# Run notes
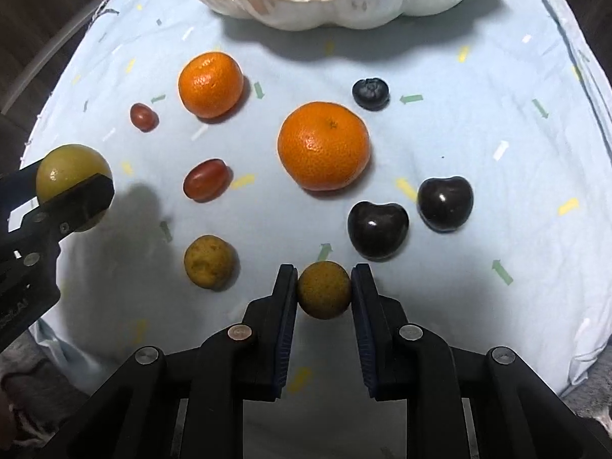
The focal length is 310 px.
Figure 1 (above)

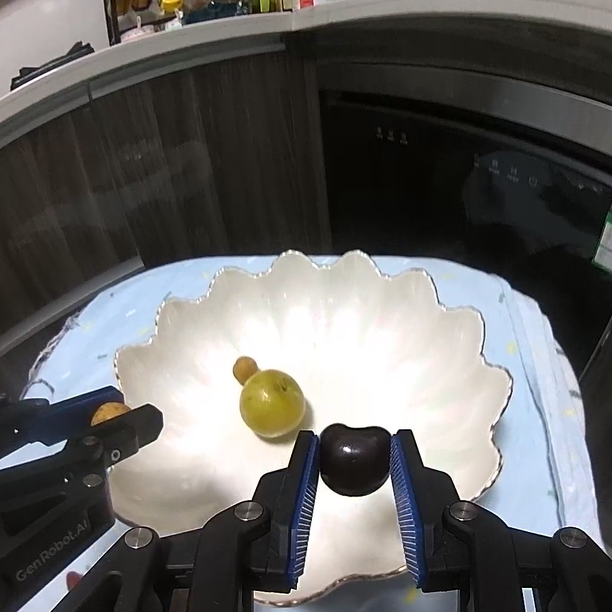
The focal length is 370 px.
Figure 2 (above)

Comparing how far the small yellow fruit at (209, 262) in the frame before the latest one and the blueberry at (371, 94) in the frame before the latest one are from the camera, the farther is the blueberry.
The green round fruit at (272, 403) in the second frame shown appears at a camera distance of 24.3 cm.
